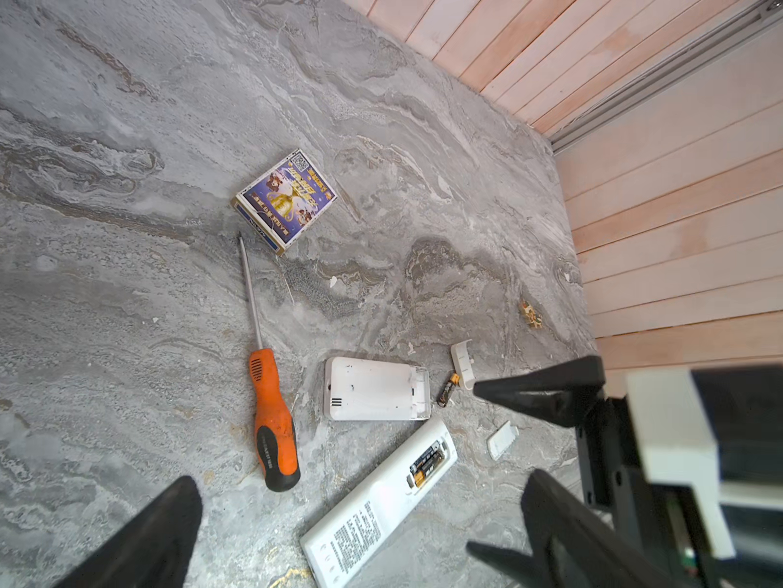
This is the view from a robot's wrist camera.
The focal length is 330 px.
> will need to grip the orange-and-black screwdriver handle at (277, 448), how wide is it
Roughly 2.7cm
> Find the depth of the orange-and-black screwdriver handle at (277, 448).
Roughly 24.5cm
